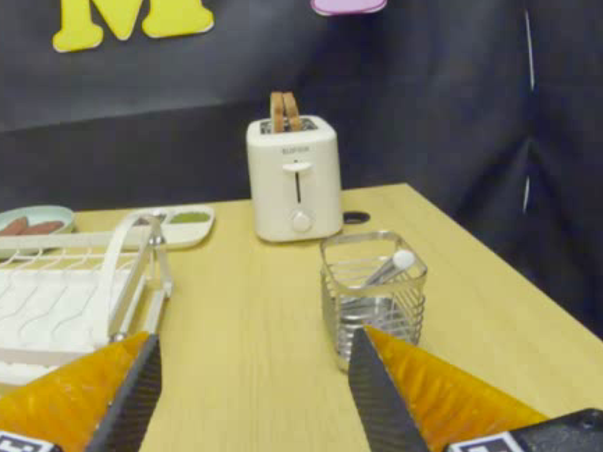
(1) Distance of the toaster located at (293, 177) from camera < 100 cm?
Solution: Yes
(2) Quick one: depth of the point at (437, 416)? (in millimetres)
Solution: Approx. 98 mm
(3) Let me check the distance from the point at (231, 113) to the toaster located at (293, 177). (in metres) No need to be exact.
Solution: Approx. 0.37 m
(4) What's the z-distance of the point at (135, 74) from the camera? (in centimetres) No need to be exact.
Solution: Approx. 80 cm
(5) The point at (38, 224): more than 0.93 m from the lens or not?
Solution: No
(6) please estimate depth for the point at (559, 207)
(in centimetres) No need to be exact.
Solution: Approx. 91 cm
